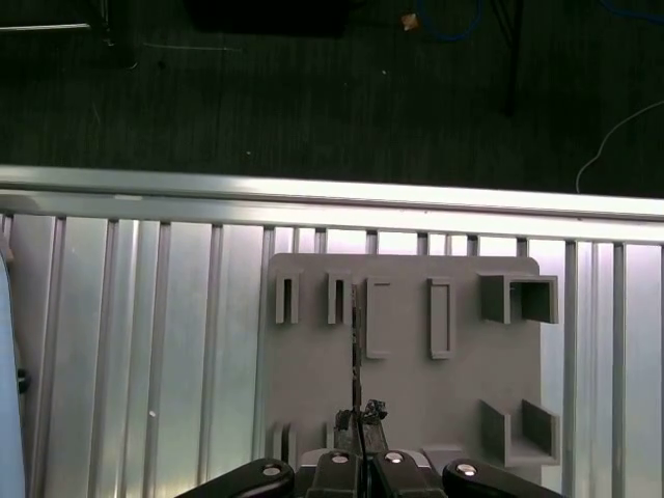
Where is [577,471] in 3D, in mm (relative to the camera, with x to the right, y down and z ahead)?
(191, 168, 314)

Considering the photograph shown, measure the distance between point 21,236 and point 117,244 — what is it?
73 millimetres

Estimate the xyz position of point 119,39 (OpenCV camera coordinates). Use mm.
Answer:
(-577, -589, 1114)

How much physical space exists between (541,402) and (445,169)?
915 millimetres

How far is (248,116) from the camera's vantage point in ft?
3.716

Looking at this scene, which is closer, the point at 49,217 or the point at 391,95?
the point at 49,217

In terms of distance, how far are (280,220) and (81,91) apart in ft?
3.678

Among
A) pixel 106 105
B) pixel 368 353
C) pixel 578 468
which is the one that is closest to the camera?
pixel 368 353

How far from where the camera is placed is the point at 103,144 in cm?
111.7

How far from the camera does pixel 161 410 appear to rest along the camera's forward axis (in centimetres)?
30.6

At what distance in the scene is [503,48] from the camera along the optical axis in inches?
46.63

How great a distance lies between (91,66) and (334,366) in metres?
1.220

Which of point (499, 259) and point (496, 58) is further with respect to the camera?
point (496, 58)

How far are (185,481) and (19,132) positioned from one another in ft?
3.977

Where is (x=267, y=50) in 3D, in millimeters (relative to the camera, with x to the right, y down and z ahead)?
(-178, -575, 1149)

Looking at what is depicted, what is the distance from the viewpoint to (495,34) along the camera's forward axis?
1.186m

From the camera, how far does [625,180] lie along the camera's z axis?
1.173 m

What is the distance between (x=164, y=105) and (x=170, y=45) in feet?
0.574

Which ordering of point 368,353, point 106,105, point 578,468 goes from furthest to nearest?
point 106,105, point 578,468, point 368,353

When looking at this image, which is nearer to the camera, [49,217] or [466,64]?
[49,217]

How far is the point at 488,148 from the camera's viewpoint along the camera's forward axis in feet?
3.792

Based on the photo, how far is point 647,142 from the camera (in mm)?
1187

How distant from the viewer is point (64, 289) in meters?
0.306
